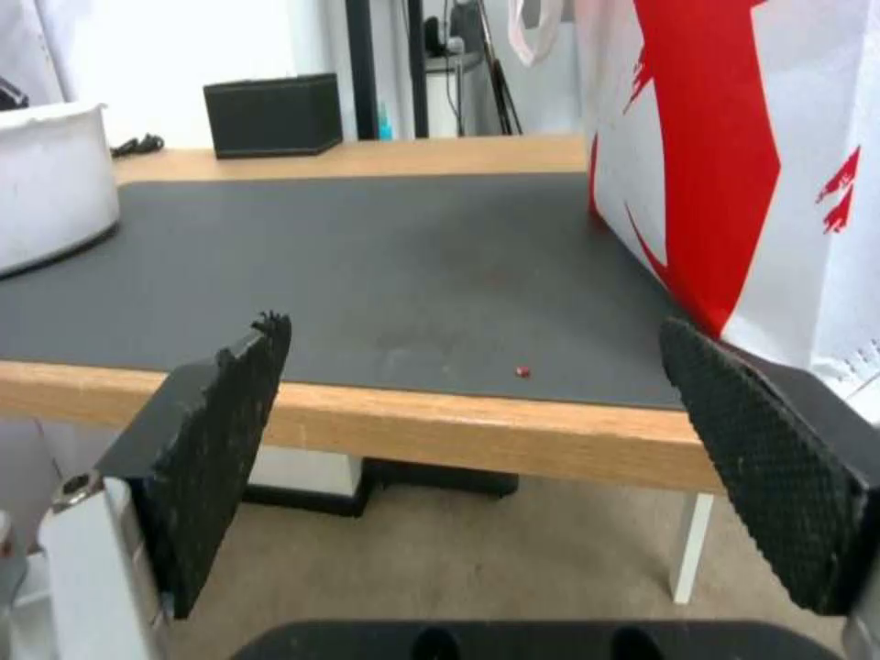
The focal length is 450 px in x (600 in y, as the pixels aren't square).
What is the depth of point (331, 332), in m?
0.31
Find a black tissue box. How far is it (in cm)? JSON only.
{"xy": [285, 115], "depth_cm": 76.8}
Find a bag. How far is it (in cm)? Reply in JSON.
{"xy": [731, 111], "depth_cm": 19.4}
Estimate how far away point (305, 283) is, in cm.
37.1
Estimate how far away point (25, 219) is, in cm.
39.2
